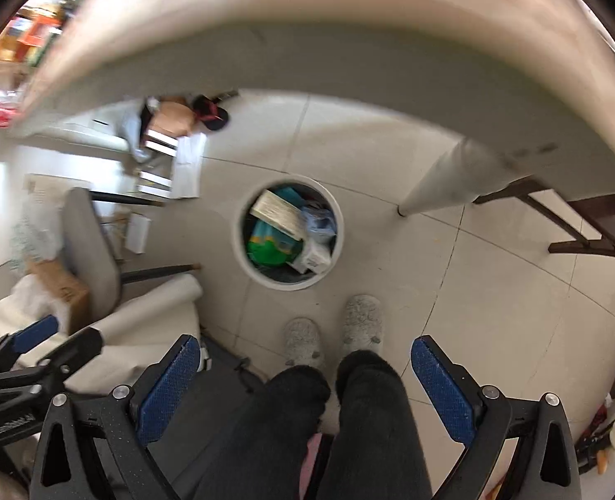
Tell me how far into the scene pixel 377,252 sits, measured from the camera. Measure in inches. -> The camera is 30.7 in from pixel 377,252.
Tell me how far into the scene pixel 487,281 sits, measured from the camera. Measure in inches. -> The camera is 27.2 in from pixel 487,281.
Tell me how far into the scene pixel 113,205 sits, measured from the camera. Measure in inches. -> The camera is 36.8 in from pixel 113,205.
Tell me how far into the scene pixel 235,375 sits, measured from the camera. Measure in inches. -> The camera is 32.0 in from pixel 235,375.
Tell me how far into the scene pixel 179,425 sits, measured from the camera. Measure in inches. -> The camera is 20.1 in from pixel 179,425.
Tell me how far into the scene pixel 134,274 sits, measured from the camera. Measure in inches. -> The camera is 23.7 in from pixel 134,274.
